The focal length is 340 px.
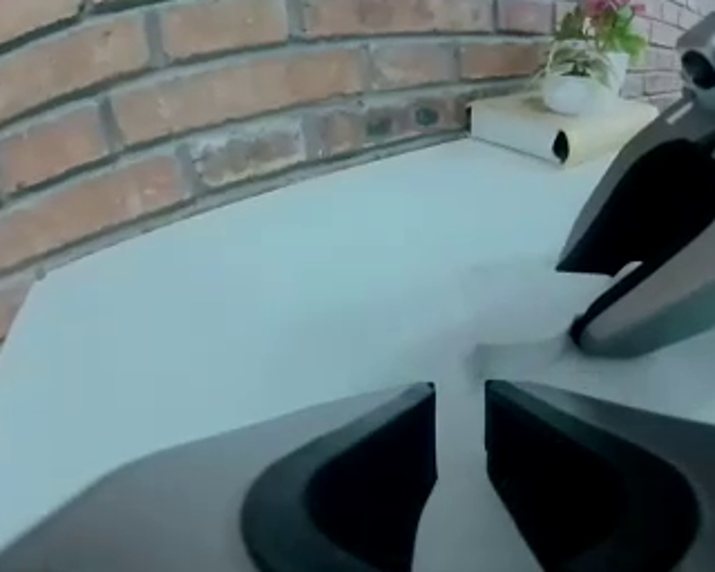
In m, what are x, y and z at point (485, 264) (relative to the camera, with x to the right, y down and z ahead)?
(0.076, -0.011, 0.191)

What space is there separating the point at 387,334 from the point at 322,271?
6.9 centimetres

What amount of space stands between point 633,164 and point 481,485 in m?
0.15

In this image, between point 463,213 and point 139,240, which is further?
point 139,240

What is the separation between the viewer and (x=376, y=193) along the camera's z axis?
0.29 m

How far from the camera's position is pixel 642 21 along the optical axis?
0.37m

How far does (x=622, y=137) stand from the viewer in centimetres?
27.3

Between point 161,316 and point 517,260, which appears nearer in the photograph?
point 517,260

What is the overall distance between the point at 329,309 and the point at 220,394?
0.224 feet

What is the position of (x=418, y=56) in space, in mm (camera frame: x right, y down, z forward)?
(55, -244, 305)

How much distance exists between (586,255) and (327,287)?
0.471ft

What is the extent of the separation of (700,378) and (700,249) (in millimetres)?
69

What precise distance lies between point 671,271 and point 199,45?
349mm

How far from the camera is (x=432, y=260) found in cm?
20.4

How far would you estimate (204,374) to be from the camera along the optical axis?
169 mm

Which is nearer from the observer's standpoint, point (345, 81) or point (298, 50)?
point (298, 50)

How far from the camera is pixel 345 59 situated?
284mm

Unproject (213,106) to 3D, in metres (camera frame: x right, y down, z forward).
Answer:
(-0.133, -0.149, 0.270)

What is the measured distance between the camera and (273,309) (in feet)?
0.65

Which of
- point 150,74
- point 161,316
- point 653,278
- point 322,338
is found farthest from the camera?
point 150,74

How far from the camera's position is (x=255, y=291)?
213 millimetres

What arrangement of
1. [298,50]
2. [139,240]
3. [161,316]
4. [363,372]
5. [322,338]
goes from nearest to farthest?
[363,372]
[322,338]
[161,316]
[298,50]
[139,240]

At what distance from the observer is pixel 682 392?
10.0 cm
